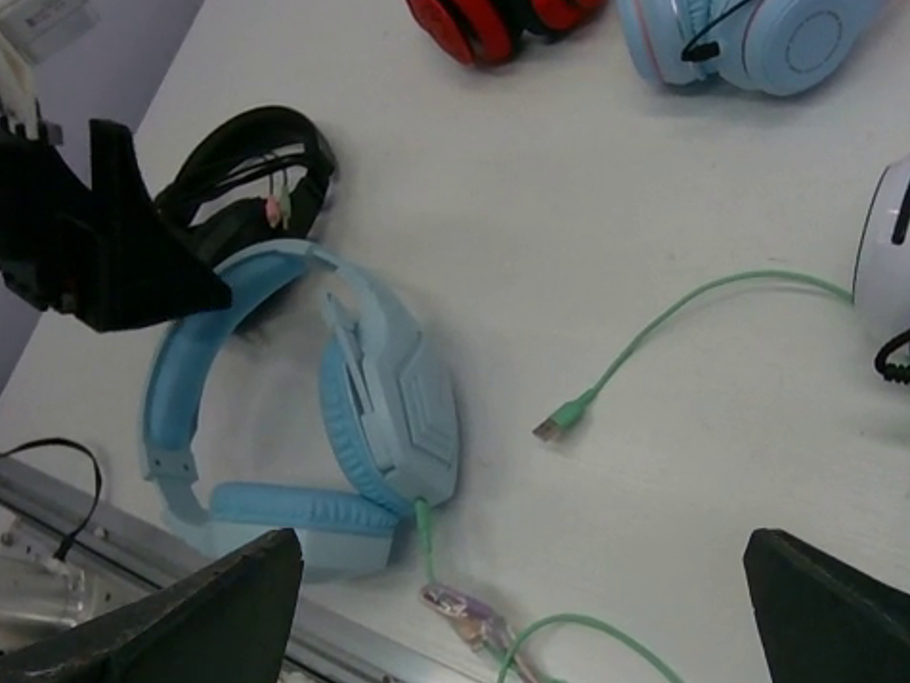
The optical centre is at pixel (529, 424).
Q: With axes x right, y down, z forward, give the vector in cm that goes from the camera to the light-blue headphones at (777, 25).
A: [13.0, -20.9, 39.0]
